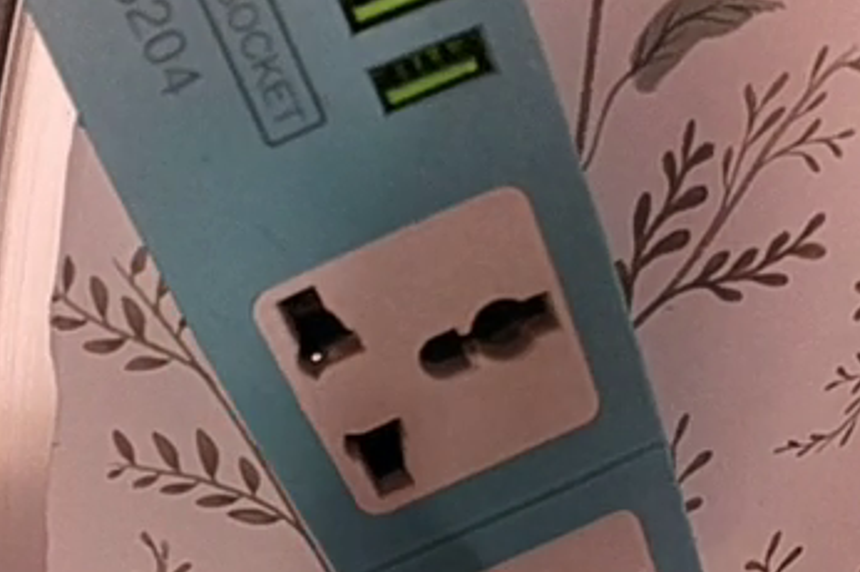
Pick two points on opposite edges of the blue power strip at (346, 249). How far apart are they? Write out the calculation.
Actual size ≈ 4.7 cm
Opposite edges: (184, 313), (575, 159)
Size in pixels = √((575 − 184)² + (313 − 159)²) = 420 px
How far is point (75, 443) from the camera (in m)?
0.127
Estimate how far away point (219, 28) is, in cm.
7.8
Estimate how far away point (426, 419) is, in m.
0.103
